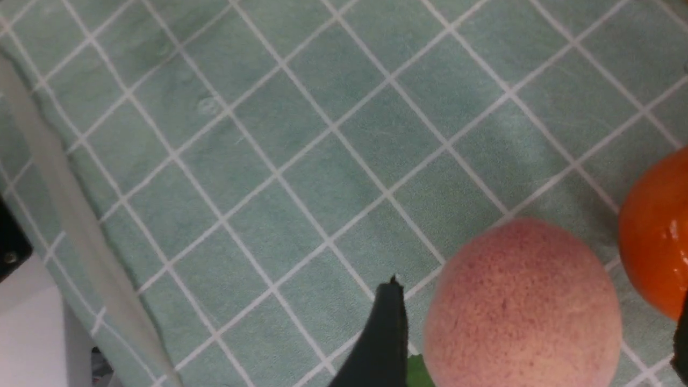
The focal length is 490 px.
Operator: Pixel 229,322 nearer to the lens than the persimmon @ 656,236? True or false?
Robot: false
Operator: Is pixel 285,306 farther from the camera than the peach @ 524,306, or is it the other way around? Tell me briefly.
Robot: Probably pixel 285,306.
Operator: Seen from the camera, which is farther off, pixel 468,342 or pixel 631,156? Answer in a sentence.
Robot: It's pixel 631,156.
